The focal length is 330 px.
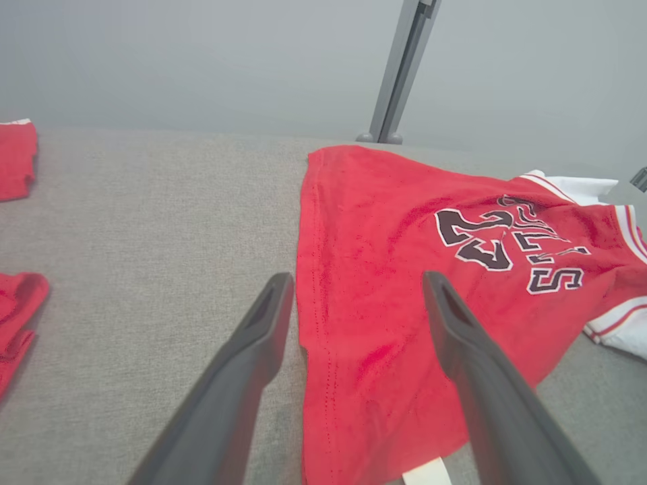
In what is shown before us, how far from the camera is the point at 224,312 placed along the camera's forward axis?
215 millimetres

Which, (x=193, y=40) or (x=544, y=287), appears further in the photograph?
(x=193, y=40)

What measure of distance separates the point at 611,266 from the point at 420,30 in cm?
53.5

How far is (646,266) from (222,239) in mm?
353

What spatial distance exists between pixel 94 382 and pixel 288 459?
10.8 cm

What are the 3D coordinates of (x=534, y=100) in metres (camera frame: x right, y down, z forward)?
(0.497, -0.341, 0.738)

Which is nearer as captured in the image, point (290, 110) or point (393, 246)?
point (393, 246)

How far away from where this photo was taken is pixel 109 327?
201mm

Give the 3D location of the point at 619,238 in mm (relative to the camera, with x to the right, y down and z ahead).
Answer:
(295, -5, 294)

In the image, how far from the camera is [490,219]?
312 millimetres

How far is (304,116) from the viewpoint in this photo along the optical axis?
67.3 cm

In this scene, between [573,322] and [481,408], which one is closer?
[481,408]

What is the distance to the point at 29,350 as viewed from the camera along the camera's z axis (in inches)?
7.35

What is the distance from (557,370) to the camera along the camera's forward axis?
0.711 ft

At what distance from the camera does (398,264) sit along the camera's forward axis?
257mm

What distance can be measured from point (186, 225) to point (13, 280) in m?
0.102

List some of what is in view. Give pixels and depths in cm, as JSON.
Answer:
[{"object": "cloth", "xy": [364, 296], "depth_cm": 23.2}]

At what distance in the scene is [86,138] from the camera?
1.142 ft
